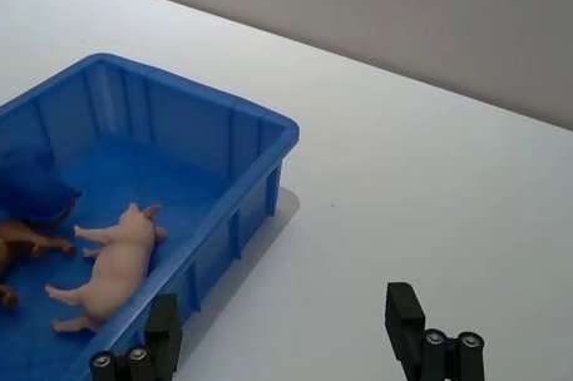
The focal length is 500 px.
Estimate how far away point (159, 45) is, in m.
0.54
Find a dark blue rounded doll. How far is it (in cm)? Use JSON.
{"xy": [24, 183], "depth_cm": 30.9}
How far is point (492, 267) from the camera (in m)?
0.34
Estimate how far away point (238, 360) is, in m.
0.28
